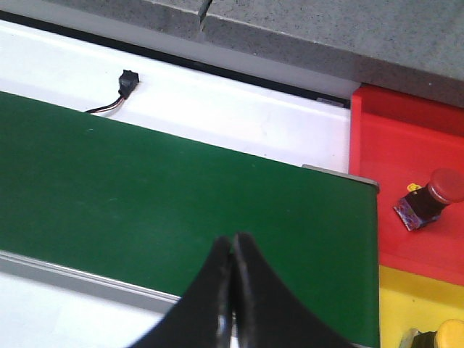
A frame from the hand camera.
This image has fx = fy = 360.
The lateral move that lines the hand up with the red tray at pixel (407, 137) is 23 cm to the right.
The yellow tray at pixel (416, 301) lies ahead of the gripper tips, along the gripper axis, by 19 cm.
From where the picture was taken, the yellow button at pixel (450, 333) is about 27 cm away.
In the photo, the yellow tray at pixel (416, 301) is found to the right of the gripper.
